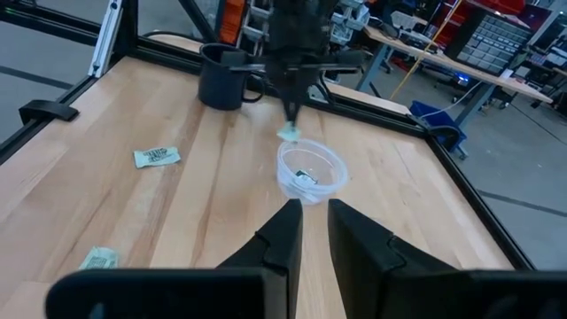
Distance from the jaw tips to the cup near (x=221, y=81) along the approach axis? Around 41.6cm
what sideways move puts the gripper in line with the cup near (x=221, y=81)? 12.1cm left
